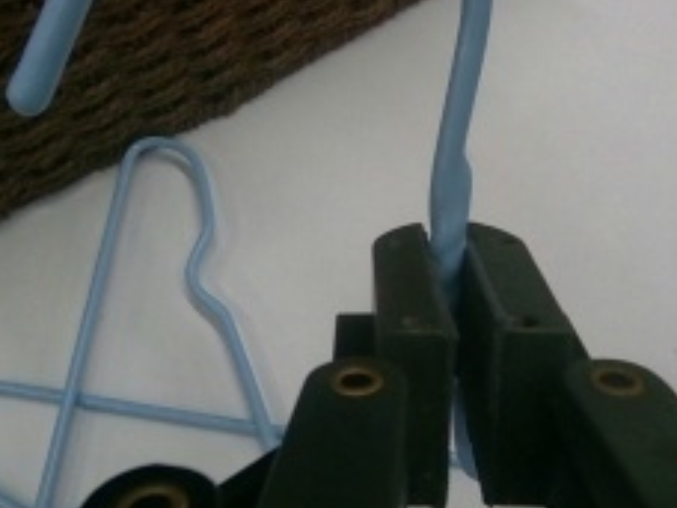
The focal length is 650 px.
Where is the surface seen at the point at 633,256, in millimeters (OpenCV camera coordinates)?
(113, 1, 239)

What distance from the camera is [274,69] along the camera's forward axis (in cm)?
28.5

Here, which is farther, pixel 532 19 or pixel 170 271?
pixel 532 19

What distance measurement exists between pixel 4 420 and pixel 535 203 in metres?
0.209

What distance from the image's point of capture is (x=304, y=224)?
256mm

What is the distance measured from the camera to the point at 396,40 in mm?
304

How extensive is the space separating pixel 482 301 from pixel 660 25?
0.915 feet

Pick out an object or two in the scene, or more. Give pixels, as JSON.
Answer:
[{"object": "blue wire hanger", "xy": [452, 120]}]

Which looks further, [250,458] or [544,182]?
[544,182]

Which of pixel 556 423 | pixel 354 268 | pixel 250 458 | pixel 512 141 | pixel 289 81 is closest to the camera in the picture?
pixel 556 423

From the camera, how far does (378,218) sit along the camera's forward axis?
25.6 cm

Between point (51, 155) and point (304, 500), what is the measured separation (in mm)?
232

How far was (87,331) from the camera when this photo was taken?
0.237 metres

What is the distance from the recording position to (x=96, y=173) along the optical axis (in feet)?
0.903

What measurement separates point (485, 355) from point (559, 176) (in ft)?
0.651

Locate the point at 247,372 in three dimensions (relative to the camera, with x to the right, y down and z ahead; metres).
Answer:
(-0.031, 0.041, 0.225)

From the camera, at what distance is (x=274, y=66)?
0.931ft

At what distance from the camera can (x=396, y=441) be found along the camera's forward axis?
6.1 centimetres
